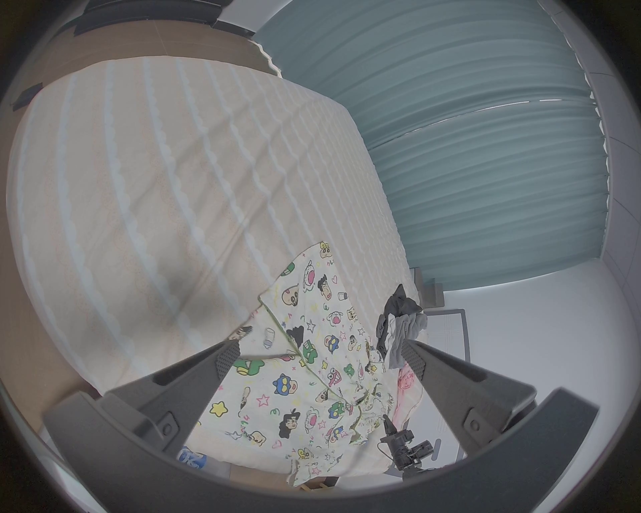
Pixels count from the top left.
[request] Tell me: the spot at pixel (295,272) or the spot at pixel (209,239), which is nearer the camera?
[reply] the spot at pixel (209,239)
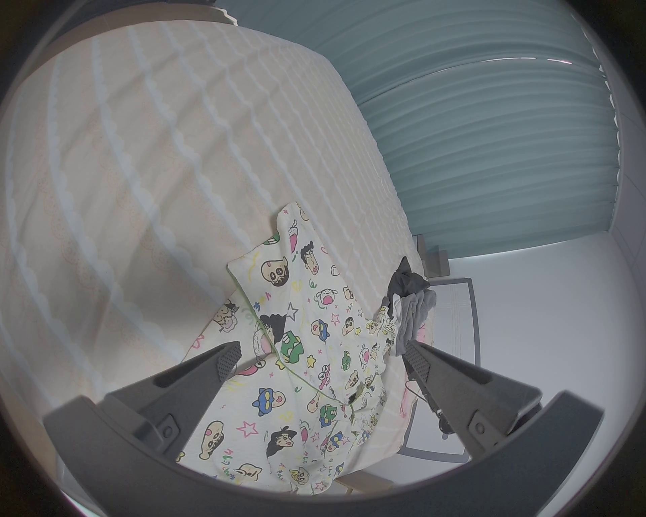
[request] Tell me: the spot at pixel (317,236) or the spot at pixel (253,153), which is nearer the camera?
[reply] the spot at pixel (253,153)
